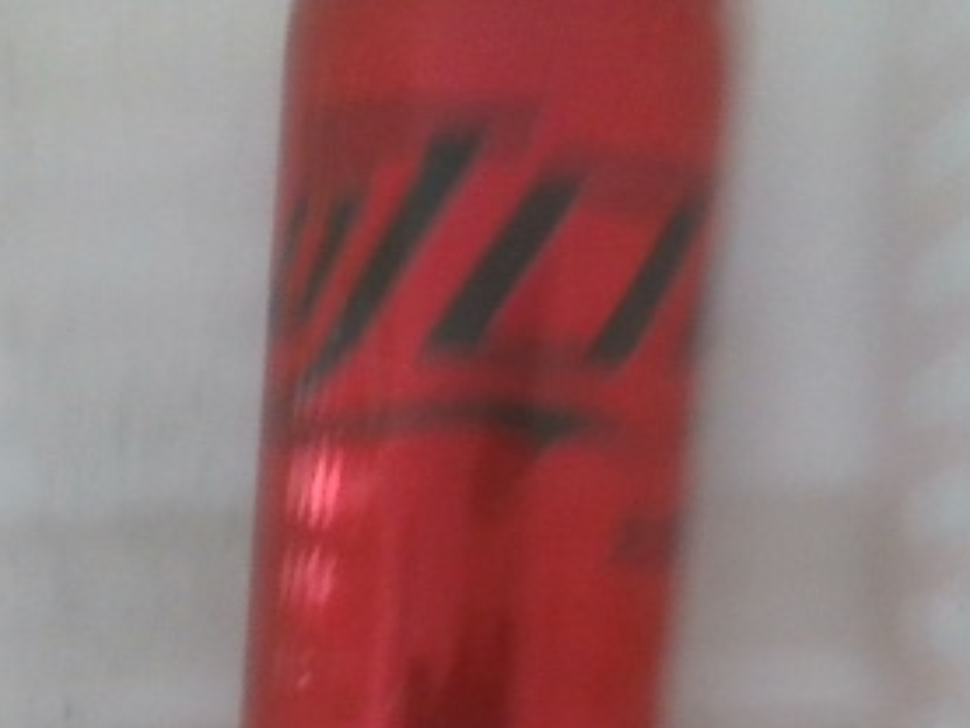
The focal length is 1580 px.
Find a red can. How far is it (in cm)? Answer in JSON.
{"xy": [467, 582], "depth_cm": 18.2}
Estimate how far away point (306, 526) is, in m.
0.186
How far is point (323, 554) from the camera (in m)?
0.185
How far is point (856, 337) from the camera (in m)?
0.243
